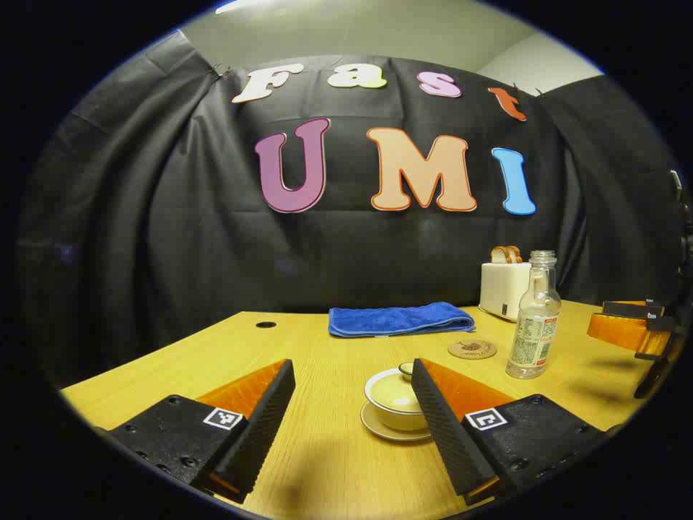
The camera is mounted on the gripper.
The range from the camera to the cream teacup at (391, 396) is 15.2 cm.
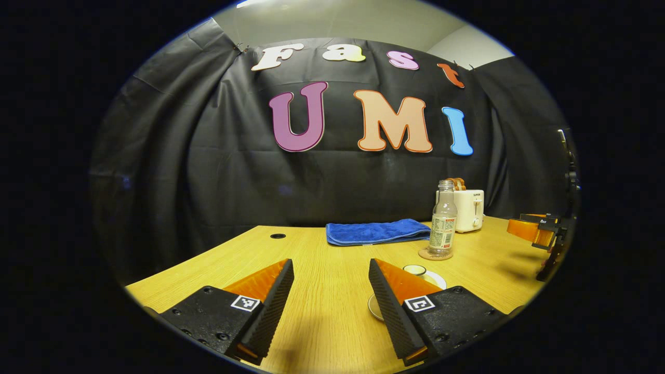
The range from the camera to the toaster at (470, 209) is 39.8 cm.
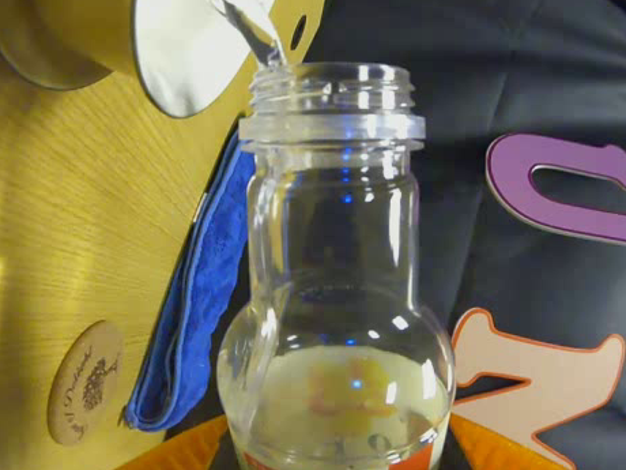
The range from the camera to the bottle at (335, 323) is 8.2 cm.
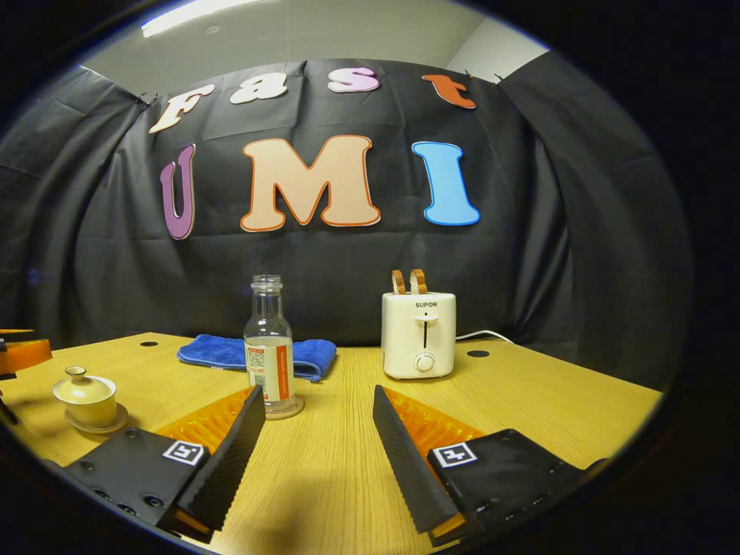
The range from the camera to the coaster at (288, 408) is 26.7 cm.
